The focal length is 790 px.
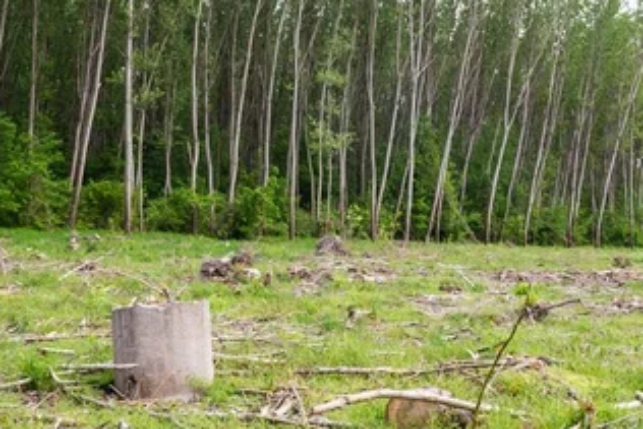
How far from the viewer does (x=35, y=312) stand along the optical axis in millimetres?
10278

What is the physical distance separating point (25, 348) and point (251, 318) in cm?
315

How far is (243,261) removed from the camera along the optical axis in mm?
15520

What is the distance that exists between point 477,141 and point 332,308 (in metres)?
37.1

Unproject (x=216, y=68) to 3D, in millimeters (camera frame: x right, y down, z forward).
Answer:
(-5078, -7189, 39544)

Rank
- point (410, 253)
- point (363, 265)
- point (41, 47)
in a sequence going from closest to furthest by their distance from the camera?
point (363, 265), point (410, 253), point (41, 47)

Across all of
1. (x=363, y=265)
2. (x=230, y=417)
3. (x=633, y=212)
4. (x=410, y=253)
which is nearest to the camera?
(x=230, y=417)

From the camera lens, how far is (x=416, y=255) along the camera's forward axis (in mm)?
24559

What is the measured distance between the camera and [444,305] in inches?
491

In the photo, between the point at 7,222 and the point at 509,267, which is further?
the point at 7,222

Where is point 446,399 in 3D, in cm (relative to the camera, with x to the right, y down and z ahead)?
(85, 126, 535)

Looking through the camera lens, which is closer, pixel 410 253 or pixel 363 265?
pixel 363 265

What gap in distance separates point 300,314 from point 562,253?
77.0 feet

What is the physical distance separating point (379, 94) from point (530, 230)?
12259mm

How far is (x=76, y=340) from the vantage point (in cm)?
855

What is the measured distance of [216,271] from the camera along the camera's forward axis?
14.5m

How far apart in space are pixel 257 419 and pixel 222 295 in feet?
21.1

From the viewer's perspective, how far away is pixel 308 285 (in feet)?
46.3

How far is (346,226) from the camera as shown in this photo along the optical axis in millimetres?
34050

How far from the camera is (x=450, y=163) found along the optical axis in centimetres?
4233

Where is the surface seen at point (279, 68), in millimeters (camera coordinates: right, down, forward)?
(-2267, -8174, 44680)

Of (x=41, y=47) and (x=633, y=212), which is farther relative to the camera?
(x=633, y=212)

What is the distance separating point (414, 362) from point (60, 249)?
1341 centimetres
